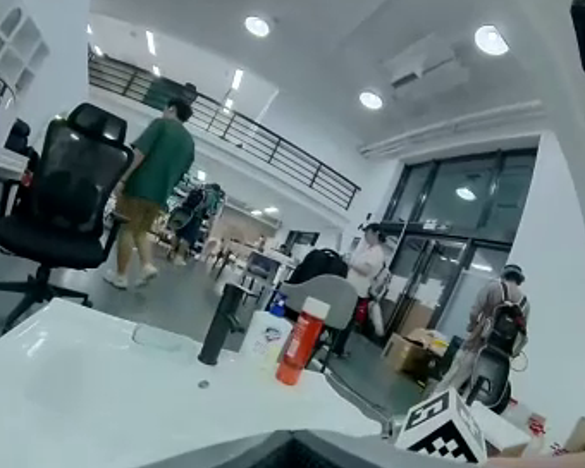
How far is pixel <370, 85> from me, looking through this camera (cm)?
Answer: About 576 cm.
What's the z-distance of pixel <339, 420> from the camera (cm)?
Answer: Depth: 47 cm.
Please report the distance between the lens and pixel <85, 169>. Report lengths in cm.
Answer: It's roughly 127 cm from the lens.
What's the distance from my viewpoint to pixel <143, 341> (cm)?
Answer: Around 42 cm.
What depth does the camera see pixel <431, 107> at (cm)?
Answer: I'd estimate 543 cm.
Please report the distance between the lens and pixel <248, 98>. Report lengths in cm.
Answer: 644 cm.
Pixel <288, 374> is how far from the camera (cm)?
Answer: 55 cm from the camera.
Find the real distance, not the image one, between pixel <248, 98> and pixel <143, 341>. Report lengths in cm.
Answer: Roughly 705 cm in a straight line.
